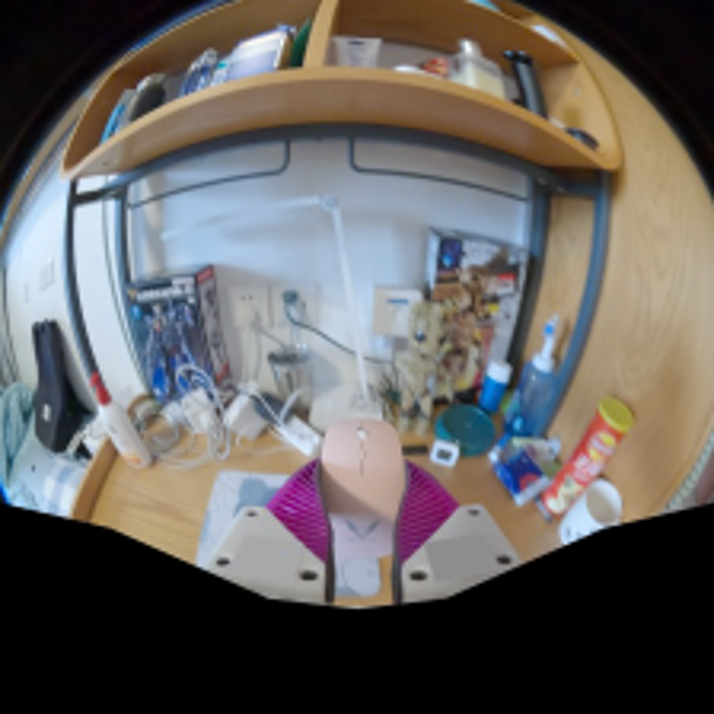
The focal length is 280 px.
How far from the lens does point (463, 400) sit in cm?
59.9

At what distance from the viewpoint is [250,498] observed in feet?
1.262

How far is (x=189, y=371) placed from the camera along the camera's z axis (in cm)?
51.5

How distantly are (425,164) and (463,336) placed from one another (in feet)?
1.140

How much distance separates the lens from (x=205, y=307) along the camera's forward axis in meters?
0.477

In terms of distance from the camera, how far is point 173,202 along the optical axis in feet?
1.363

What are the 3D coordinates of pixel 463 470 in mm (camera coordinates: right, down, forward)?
(193, 207, 451)

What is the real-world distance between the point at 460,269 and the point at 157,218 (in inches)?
24.93

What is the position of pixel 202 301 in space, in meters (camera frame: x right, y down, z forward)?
(-0.292, -0.103, 0.461)

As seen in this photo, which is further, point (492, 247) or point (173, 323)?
point (173, 323)

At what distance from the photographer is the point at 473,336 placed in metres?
0.524

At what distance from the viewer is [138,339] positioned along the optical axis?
0.469 metres

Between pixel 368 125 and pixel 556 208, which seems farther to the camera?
pixel 556 208

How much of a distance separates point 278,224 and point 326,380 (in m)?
0.355

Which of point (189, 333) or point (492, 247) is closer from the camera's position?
point (492, 247)

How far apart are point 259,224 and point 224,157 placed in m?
0.170

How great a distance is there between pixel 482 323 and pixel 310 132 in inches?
17.87

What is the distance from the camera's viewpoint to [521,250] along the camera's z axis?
44.1cm

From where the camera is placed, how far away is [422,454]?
0.490 metres

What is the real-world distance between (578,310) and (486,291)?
187mm

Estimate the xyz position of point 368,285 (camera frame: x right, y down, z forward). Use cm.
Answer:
(2.1, -14.0, 54.0)
